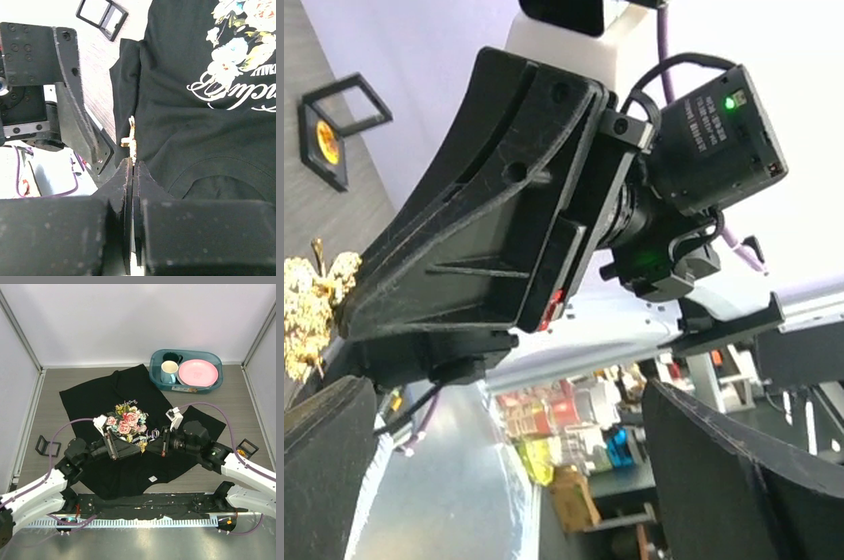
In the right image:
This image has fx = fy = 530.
finger-to-brooch at (302,313) gap	6.2 centimeters
